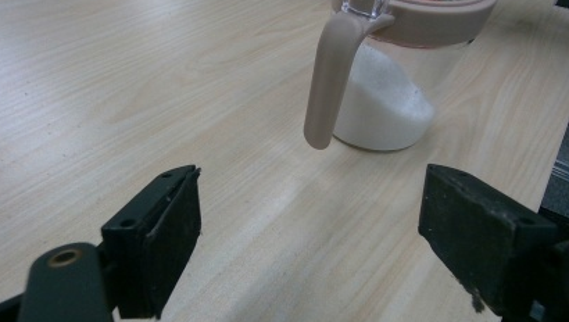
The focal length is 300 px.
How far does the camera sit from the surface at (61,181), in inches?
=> 6.8
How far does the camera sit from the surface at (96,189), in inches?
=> 6.7
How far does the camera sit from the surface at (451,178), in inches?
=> 3.4
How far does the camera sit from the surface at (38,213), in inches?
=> 6.3
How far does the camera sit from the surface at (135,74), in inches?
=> 9.7
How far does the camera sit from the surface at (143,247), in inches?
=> 2.5
